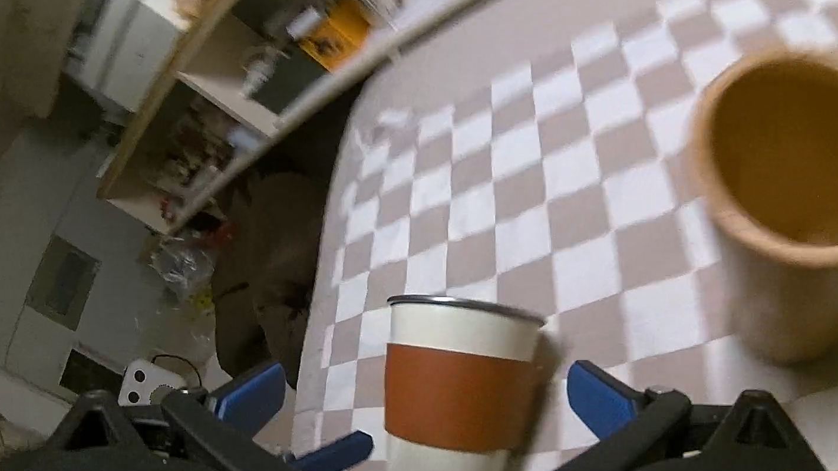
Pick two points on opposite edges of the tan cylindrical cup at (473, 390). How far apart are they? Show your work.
Physical size ~ 7.2 cm
Edge pixels: (385, 386), (533, 394)
Size in pixels = sqrt((533 - 385)**2 + (394 - 386)**2) = 148 px
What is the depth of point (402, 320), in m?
0.204
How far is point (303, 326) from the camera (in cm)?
59.6
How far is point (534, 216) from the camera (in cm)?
28.2
